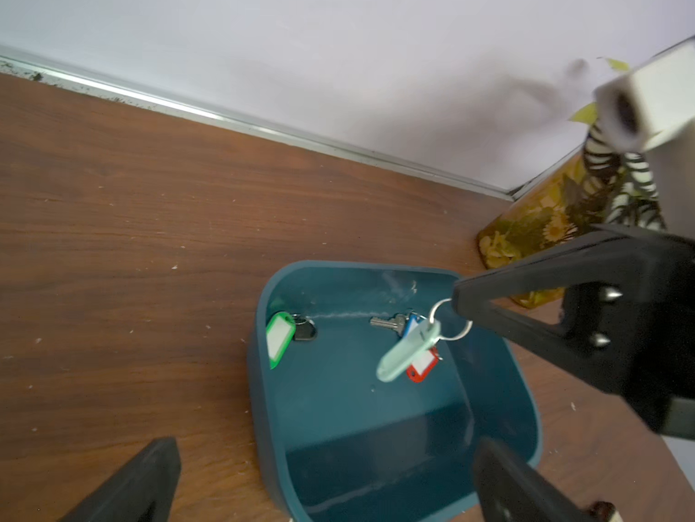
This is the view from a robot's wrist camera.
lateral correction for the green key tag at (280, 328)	left
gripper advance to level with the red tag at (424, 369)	17.2 centimeters
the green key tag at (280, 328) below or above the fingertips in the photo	above
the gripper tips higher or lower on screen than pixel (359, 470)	higher
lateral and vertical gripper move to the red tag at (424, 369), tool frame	right: 10.6 centimeters / down: 13.7 centimeters
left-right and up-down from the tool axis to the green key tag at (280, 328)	left: 3.1 centimeters / down: 6.6 centimeters
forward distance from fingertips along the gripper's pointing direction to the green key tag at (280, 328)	14.1 centimeters
